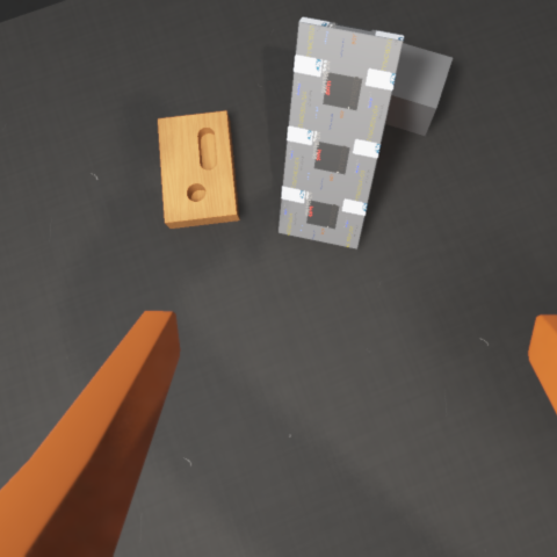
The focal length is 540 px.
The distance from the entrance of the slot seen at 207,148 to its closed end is 0.012 m.
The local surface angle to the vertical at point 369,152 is 39°.
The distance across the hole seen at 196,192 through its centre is 0.017 m.
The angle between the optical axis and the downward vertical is 12°.
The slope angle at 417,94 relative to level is 0°.
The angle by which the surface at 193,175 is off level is 0°.
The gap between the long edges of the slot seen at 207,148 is 0.015 m.
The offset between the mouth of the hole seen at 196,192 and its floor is 0.016 m.
